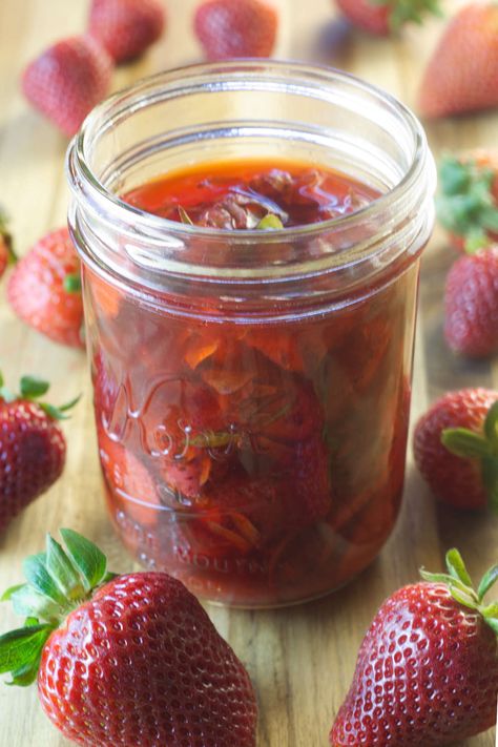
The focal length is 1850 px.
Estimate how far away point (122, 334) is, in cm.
43.3
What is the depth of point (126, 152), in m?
0.47
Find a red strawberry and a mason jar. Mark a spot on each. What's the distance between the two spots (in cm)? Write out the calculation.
Red strawberry: at (49, 289), depth: about 54.0 cm
Mason jar: at (252, 330), depth: about 41.3 cm
Gap in the image plane: about 6.1 cm
Depth gap = 54.0 - 41.3 = 12.7 cm
Straight-line distance = sqrt(gap in the image plane^2 + depth gap^2) = sqrt(6.1^2 + 12.7^2) = 14.1 cm
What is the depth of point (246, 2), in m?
0.67
